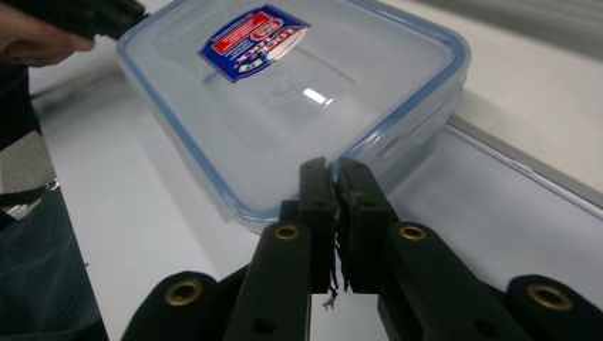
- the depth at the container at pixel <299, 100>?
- ~14.7 cm
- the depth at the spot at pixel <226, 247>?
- ~18.6 cm
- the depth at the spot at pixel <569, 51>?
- ~18.0 cm
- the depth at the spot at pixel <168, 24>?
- ~20.6 cm
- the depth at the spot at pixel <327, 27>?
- ~16.9 cm
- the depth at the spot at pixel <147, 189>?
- ~22.7 cm
